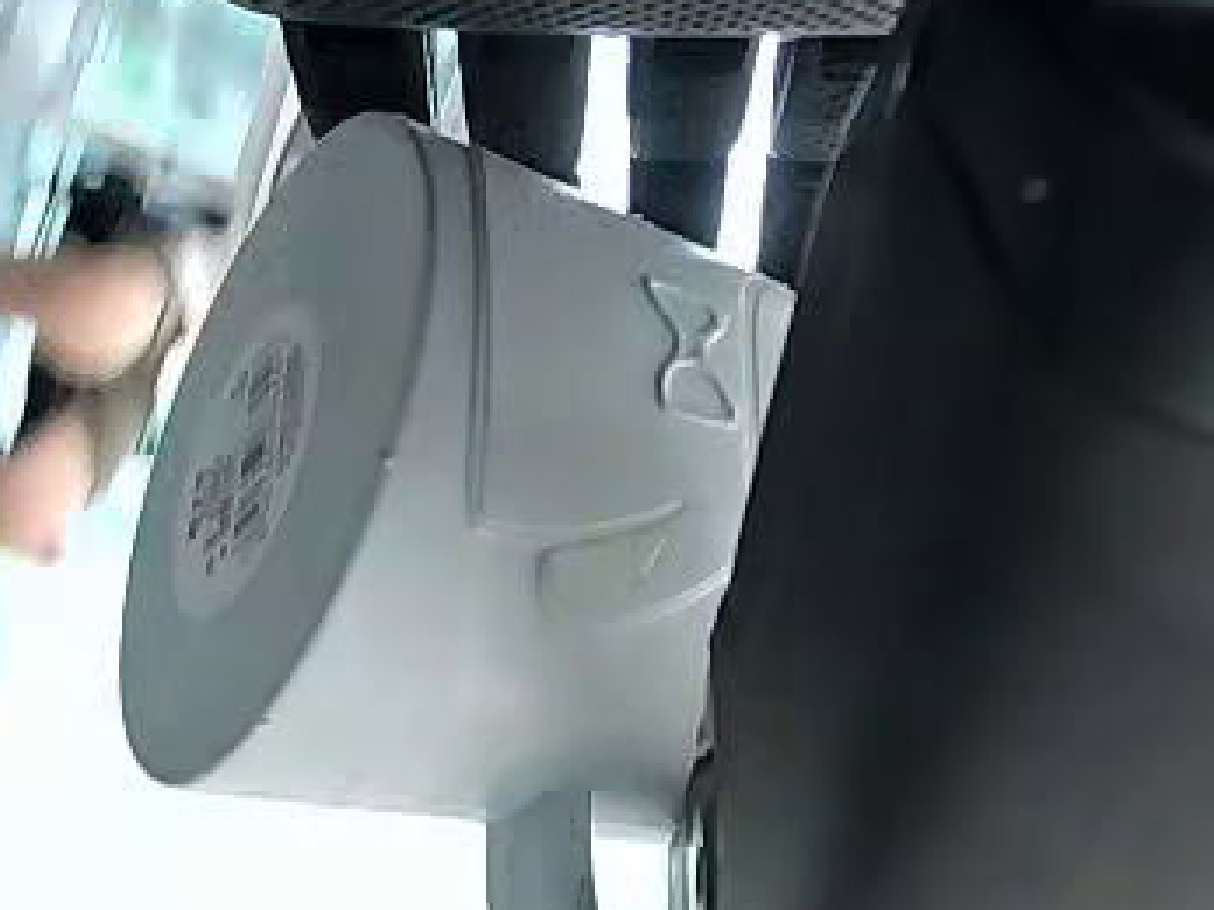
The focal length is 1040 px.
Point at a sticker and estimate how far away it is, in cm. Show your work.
Pixel: (246, 460)
Edges: (206, 617), (280, 332)
Apparent span = √((280 − 206)² + (617 − 332)²) = 294 px
True span ≈ 2.8 cm
Distance from the camera = focal length × true span / apparent span = 1040 × 2.8 / 294 = 9.9 cm
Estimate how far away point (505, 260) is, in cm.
9.4
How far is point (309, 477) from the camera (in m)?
0.092
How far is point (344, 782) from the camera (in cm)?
9.0
